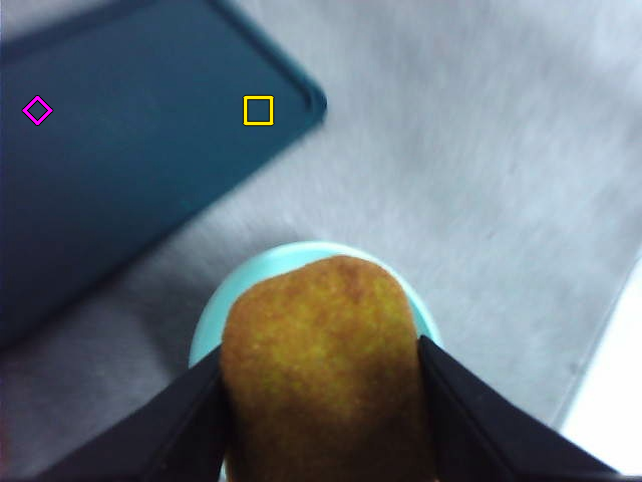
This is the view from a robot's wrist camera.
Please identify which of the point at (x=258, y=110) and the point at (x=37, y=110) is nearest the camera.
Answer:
The point at (x=37, y=110).
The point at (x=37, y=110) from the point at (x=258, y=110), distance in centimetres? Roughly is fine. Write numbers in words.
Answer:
Thirteen centimetres.
